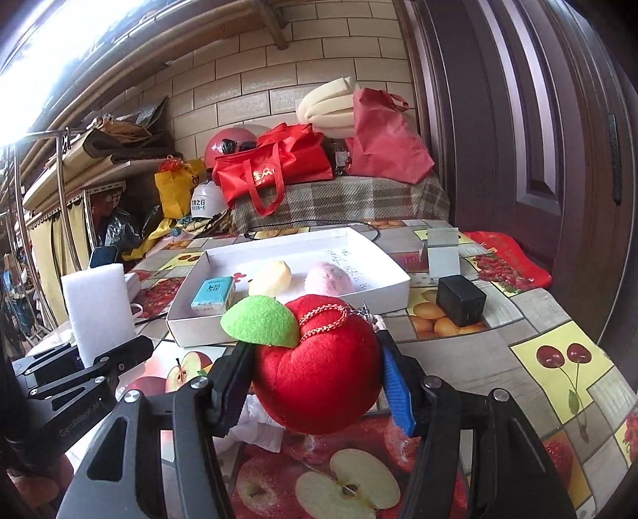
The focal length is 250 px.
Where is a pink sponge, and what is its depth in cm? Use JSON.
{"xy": [324, 280], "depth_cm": 27.9}
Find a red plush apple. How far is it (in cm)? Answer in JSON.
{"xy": [318, 386], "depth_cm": 8.7}
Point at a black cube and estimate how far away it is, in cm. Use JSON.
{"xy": [459, 298], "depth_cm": 24.6}
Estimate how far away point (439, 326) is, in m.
0.260
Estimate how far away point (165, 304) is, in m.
0.367
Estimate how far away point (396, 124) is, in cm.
65.8
